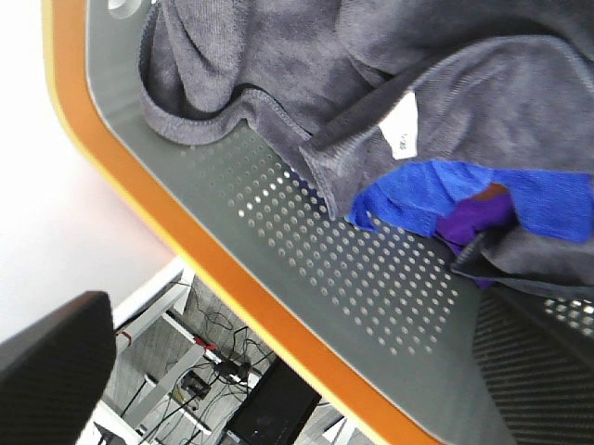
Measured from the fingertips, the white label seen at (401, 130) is 16.3 cm away.
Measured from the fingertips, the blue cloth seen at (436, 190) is 23.5 cm away.
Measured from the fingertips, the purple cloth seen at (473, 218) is 27.9 cm away.
